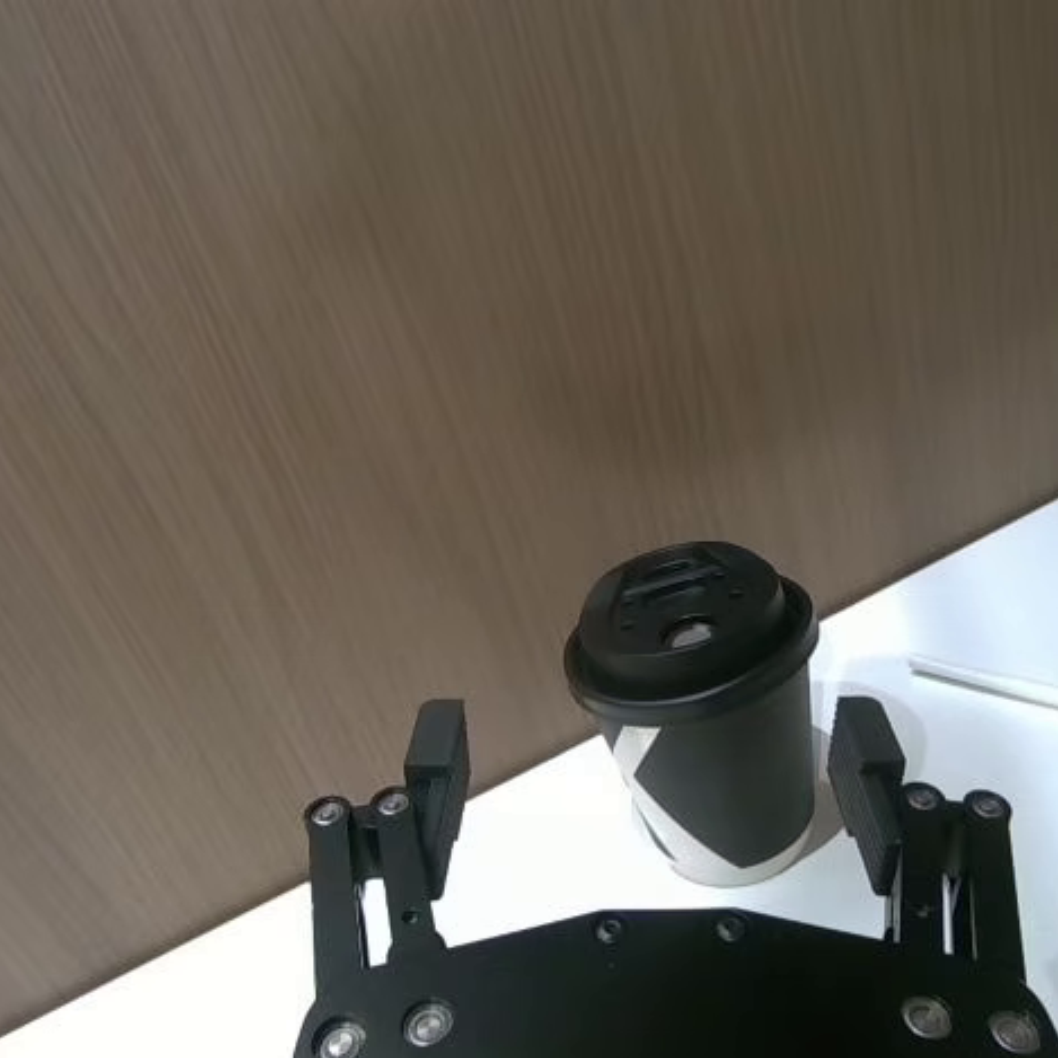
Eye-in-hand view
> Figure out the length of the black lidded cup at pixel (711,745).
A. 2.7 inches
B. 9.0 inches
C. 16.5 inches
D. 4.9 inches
D.
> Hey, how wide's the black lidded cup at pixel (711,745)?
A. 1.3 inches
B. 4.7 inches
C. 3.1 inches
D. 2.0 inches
C.
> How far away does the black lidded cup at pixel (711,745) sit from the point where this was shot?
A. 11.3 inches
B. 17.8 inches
A.
